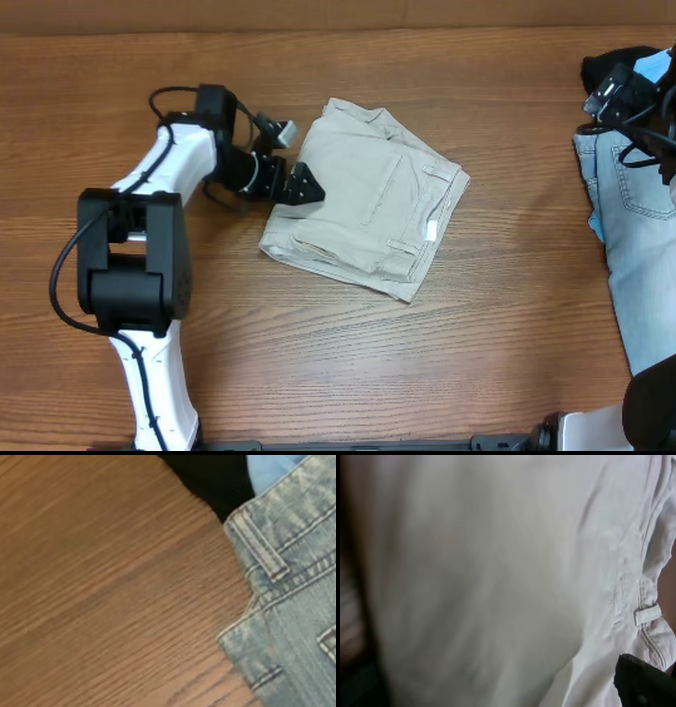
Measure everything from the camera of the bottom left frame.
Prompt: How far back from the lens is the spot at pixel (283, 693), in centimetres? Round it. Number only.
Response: 29

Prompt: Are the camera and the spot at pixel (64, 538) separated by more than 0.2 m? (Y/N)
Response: Y

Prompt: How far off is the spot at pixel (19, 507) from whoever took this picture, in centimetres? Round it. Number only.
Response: 40

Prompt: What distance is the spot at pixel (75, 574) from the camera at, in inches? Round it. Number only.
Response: 15

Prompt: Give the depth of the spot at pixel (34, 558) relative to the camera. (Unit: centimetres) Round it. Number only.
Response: 39

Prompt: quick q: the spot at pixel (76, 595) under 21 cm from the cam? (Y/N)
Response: N

